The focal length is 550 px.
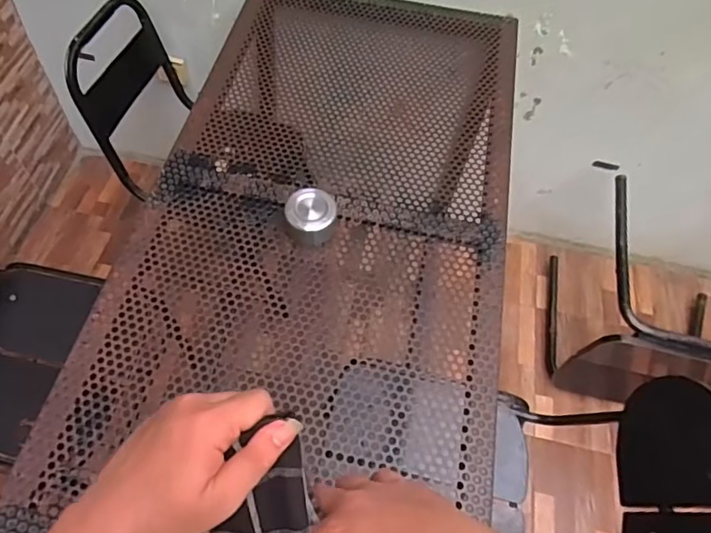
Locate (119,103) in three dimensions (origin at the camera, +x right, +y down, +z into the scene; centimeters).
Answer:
(-53.6, -37.1, 121.4)

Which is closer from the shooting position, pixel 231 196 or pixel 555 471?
pixel 231 196

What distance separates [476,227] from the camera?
0.92 m

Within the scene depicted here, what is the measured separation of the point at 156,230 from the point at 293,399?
34.8 centimetres

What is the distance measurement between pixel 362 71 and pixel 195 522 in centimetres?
98.0

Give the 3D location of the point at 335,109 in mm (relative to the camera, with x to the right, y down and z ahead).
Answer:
(-40, -300, 1055)

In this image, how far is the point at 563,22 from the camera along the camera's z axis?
1.22m

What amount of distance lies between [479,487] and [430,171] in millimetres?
533

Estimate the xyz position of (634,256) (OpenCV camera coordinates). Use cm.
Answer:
(86.4, -3.1, 179.4)

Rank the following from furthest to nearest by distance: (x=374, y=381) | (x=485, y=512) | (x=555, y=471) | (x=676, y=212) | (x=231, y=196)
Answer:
(x=676, y=212) > (x=555, y=471) > (x=231, y=196) > (x=374, y=381) > (x=485, y=512)

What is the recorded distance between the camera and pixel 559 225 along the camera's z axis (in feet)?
5.58

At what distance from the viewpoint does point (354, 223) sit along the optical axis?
89.9cm

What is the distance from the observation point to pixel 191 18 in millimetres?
1395

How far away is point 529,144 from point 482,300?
81.5cm

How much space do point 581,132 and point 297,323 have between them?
101.1 cm

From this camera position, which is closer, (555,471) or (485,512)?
(485,512)

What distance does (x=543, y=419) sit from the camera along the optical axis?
3.586 feet

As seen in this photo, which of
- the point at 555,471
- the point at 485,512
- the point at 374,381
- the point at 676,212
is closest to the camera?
the point at 485,512

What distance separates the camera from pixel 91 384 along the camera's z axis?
71.6 cm

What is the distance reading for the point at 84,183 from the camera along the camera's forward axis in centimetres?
171.0

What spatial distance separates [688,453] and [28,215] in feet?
5.57

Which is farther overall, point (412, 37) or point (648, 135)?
point (648, 135)

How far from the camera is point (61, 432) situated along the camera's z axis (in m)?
0.68
